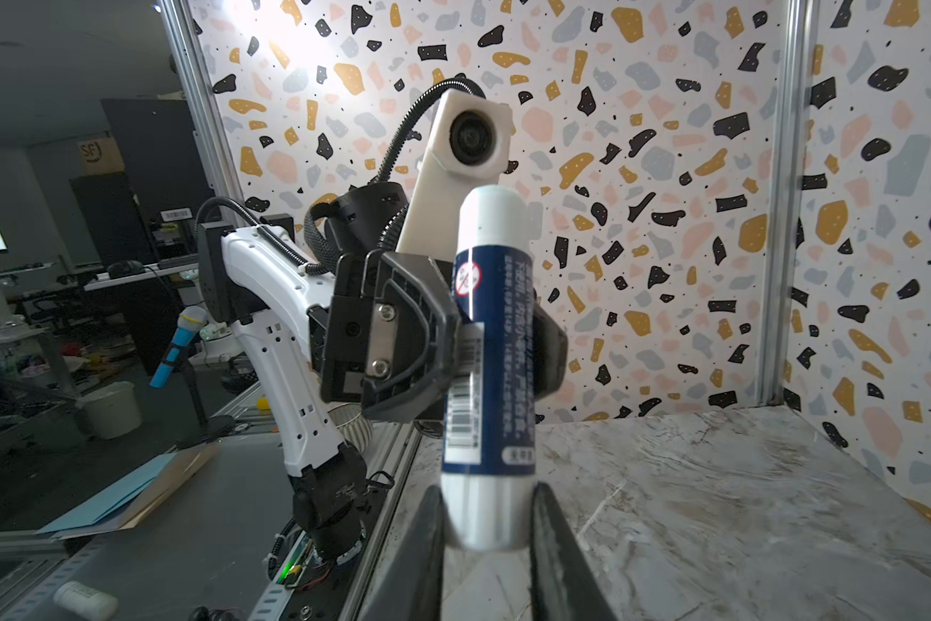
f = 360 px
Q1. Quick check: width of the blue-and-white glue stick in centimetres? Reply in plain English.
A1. About 2.0cm.

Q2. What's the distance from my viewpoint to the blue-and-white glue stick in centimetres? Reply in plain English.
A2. 8.9cm, roughly.

